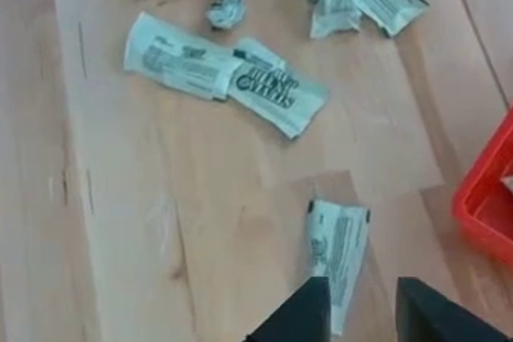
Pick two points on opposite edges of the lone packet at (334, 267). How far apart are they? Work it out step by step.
True size ≈ 2.4 cm
Edges: (309, 265), (360, 271)
Apparent size = √((360 − 309)² + (271 − 265)²) = 51 px
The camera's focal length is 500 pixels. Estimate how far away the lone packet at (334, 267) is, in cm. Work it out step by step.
Distance = focal length × true size / apparent size = 500 × 2.4 / 51 = 23.5 cm
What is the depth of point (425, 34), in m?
0.267
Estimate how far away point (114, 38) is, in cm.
27.0
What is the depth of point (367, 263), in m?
0.235
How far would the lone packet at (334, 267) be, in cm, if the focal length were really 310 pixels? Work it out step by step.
Distance = focal length × true size / apparent size = 310 × 2.4 / 51 = 14.6 cm
